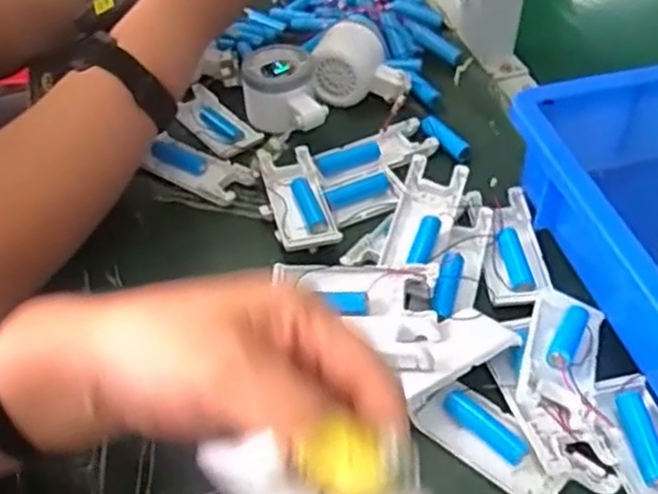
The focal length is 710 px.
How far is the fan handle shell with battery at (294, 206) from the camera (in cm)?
52.1
